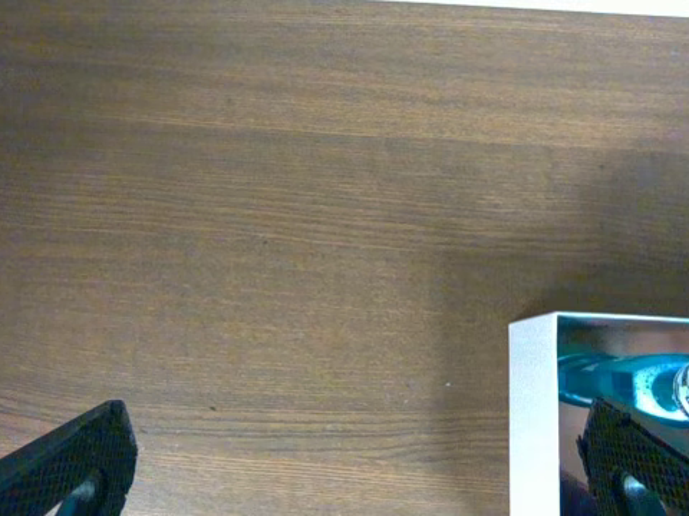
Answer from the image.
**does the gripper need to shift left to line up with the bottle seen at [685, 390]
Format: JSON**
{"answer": false}

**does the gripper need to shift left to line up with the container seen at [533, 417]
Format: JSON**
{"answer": false}

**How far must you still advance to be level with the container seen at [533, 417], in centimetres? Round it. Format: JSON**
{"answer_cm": 17}

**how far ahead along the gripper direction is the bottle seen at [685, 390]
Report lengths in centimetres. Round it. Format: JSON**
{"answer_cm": 11}

